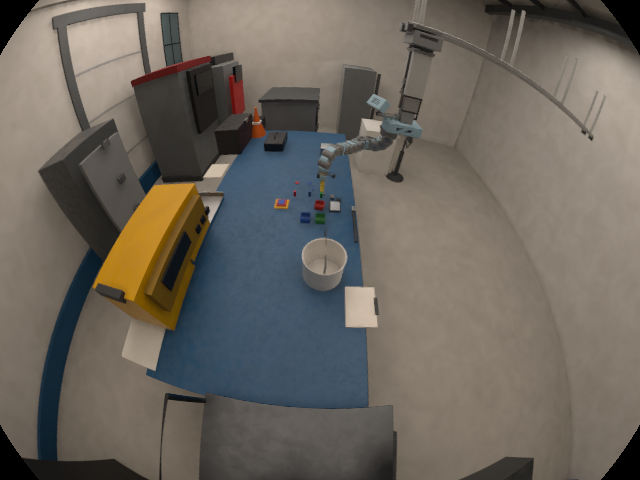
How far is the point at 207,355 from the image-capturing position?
107.2 centimetres

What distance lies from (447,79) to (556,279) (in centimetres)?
505.3

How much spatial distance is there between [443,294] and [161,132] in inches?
190.49

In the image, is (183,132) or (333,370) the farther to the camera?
(183,132)

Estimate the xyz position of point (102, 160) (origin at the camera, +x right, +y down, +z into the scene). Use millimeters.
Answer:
(-2153, -787, 1348)

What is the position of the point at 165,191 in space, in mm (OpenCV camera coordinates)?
(-1101, -346, 1298)

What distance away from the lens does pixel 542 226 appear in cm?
255.5

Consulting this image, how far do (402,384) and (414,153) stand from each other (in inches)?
187.37

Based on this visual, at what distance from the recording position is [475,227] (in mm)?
3209

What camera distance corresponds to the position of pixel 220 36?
129.37 inches

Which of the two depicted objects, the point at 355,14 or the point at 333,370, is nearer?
the point at 333,370

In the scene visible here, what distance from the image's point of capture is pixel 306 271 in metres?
1.316

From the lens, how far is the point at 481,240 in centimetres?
302.3

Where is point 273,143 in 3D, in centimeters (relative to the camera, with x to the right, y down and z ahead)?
(-55.0, -114.1, 242.9)

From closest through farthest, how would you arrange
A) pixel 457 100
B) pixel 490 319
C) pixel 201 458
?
pixel 201 458 → pixel 490 319 → pixel 457 100

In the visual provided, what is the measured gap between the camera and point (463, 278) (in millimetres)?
2545

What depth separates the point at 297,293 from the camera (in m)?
1.389

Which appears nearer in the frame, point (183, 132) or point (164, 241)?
point (164, 241)

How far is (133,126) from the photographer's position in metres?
2.615

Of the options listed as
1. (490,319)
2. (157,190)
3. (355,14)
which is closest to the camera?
(157,190)

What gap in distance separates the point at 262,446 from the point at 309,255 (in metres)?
1.183

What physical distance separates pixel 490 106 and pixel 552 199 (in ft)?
9.377

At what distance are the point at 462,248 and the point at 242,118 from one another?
359.2 cm
